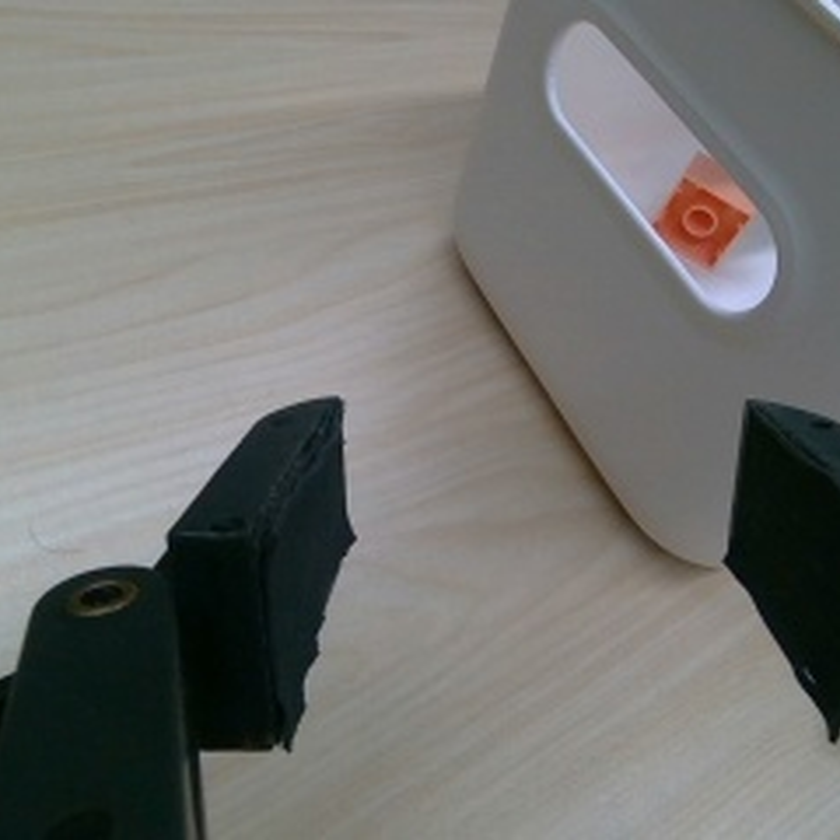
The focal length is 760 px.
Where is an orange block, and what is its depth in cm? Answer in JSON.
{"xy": [708, 211], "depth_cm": 29.8}
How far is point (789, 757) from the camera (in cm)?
21.2
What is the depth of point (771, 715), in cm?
21.7
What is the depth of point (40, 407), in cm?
20.8
